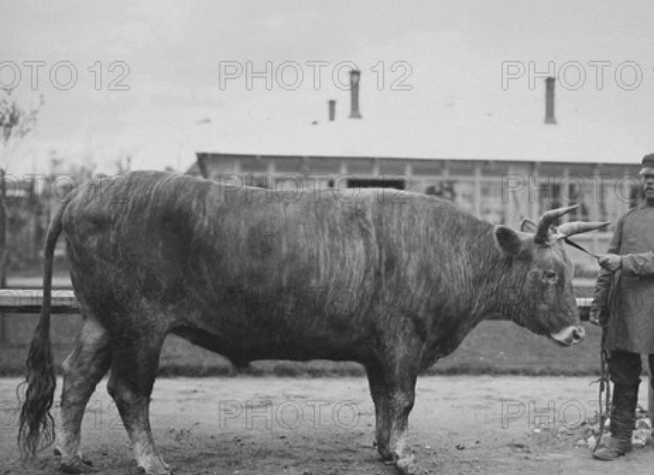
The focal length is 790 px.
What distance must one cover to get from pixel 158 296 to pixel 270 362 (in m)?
5.17

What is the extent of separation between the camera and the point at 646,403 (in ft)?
25.6

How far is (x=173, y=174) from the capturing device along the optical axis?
5113 millimetres

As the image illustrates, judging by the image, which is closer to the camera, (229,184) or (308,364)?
(229,184)

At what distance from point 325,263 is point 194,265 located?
83 cm

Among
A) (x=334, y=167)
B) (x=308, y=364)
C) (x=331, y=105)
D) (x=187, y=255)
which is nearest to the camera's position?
(x=187, y=255)

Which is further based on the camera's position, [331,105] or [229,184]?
[331,105]

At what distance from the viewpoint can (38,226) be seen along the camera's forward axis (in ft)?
91.1

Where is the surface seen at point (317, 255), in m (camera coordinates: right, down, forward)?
(-0.06, 0.11, 5.06)

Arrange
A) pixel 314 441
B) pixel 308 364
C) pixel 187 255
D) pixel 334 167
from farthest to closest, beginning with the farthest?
pixel 334 167 > pixel 308 364 > pixel 314 441 > pixel 187 255

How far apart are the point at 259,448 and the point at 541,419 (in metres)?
2.66

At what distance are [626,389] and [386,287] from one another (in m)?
2.25

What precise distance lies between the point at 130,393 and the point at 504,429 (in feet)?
10.8

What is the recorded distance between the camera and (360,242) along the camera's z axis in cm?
518

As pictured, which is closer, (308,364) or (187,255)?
(187,255)

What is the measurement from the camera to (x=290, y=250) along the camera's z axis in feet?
16.5

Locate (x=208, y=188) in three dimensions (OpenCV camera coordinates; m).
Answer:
(-0.76, -0.31, 5.07)

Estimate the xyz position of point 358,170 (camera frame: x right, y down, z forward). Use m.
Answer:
(0.87, -1.86, 21.91)

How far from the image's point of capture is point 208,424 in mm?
6667

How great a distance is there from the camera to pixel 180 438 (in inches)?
243

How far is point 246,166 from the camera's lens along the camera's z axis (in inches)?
861

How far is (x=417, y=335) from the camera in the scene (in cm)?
525

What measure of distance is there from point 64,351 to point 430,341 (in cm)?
652
